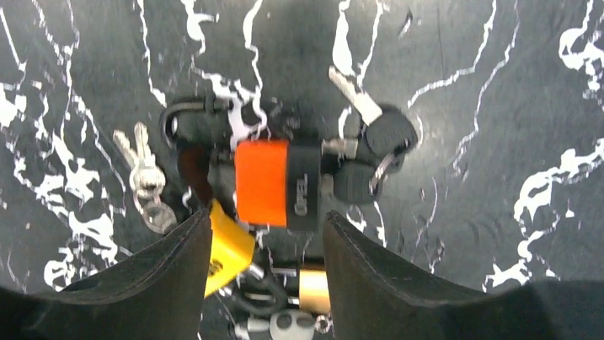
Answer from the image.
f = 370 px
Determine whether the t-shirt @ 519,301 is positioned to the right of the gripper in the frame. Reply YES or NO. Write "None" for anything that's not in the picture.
None

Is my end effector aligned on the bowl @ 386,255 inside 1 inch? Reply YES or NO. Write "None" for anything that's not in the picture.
None

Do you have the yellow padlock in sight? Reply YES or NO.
YES

